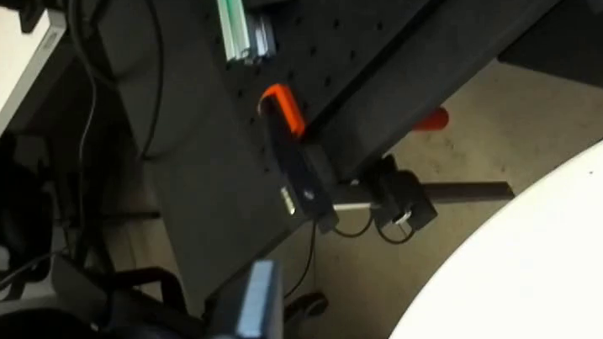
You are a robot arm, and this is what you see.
From the lens, the point at x=301, y=137 is about 0.383 metres away.
The distance from the camera to the point at x=147, y=89 is 0.565 metres.
Between the point at x=384, y=85 and the point at x=196, y=236, the one that comes first in depth is the point at x=384, y=85.
